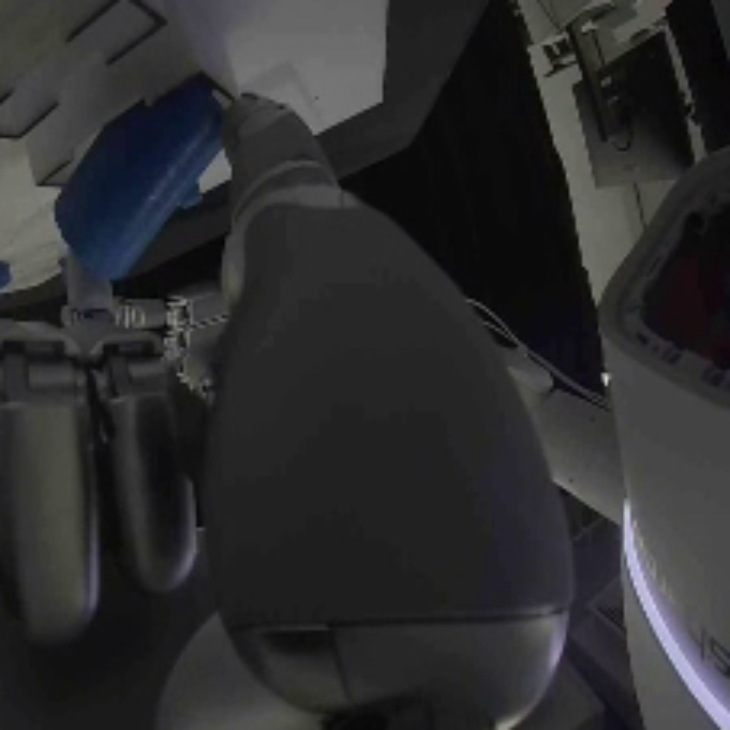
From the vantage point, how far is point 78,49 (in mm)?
71

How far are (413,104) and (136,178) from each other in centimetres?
34.5

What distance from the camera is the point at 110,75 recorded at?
87 mm

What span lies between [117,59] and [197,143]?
32 millimetres

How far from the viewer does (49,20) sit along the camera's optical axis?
0.064 metres

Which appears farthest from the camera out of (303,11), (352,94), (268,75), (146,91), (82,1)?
(352,94)

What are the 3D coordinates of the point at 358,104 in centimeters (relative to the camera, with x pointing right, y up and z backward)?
(0.3, 14.7, -29.3)

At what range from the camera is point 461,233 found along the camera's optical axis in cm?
125.6

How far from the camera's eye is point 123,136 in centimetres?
10.2

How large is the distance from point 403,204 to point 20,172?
115.9 cm

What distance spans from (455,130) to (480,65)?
17.8 cm

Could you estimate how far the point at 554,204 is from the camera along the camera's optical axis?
1246 mm

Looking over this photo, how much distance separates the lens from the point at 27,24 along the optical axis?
6.4cm

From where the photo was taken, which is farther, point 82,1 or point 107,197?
point 107,197

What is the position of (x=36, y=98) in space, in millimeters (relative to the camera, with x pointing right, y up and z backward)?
(-79, 54, -77)

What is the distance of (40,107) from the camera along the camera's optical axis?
8.2cm

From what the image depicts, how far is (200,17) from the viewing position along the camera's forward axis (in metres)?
0.107

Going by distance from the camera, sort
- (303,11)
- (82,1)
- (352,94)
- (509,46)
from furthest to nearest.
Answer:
(509,46), (352,94), (303,11), (82,1)

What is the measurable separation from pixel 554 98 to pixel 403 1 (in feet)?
7.373

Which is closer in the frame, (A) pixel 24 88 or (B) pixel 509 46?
(A) pixel 24 88

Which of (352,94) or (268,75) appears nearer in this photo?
(268,75)

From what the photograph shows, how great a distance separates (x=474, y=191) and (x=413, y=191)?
18.1 cm

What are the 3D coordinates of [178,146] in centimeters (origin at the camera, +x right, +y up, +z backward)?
(-5.1, 5.0, -10.8)
